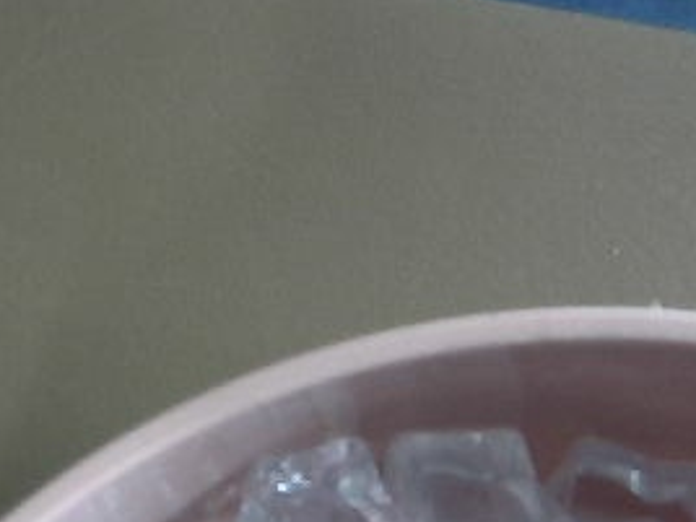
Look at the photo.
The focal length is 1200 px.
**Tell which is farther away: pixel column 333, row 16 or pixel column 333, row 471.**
Pixel column 333, row 16, by depth.

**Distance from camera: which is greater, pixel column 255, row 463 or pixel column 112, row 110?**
Probably pixel column 112, row 110.

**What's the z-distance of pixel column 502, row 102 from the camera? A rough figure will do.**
Roughly 228 millimeters.

